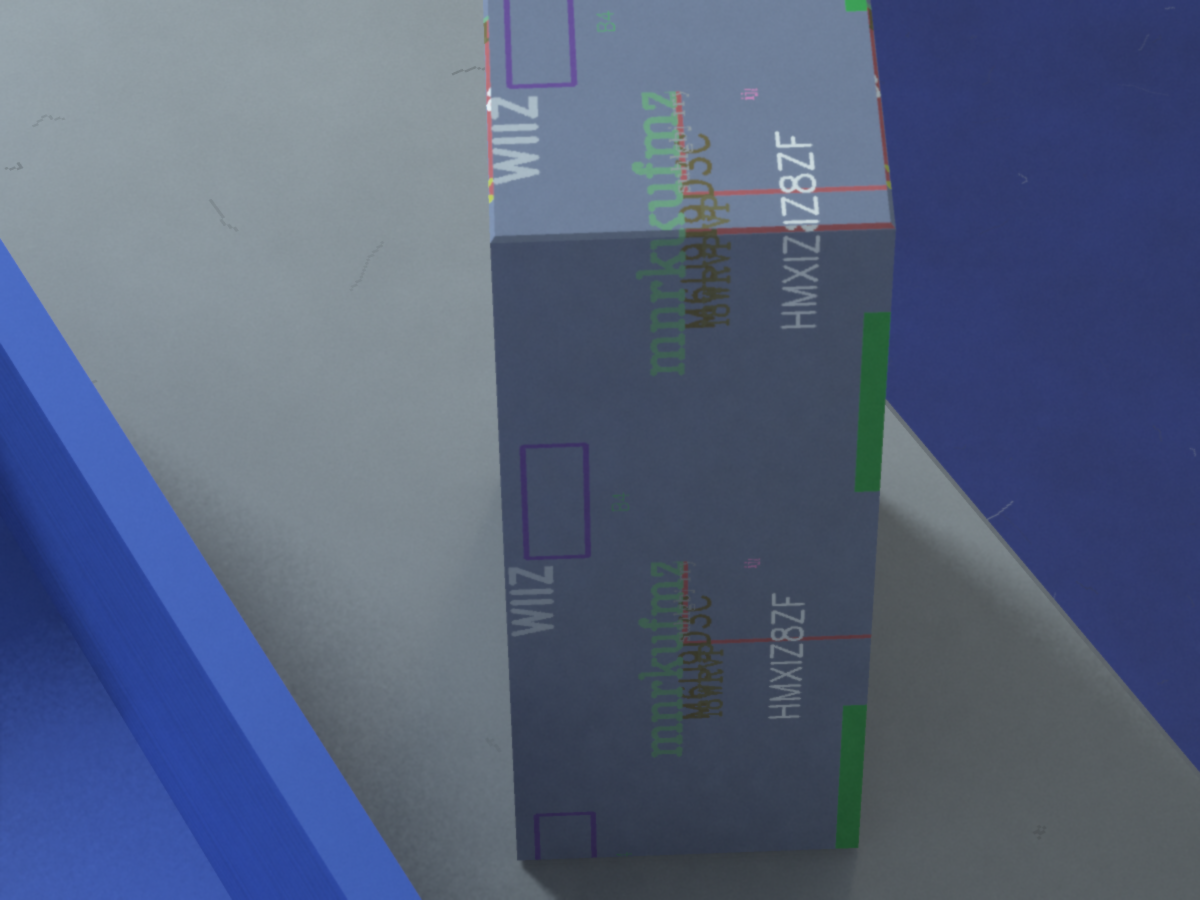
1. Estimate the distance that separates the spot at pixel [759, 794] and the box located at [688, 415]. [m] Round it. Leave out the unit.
0.11
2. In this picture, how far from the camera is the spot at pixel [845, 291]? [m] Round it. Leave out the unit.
0.70
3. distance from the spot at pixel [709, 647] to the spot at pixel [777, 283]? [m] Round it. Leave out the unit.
0.10
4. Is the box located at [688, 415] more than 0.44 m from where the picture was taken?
yep
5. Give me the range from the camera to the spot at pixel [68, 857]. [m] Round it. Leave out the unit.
0.81
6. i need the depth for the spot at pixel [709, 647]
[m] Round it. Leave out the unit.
0.77
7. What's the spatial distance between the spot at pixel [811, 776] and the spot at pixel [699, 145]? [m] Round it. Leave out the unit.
0.15
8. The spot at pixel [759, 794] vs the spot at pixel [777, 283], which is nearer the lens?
spot at pixel [777, 283]
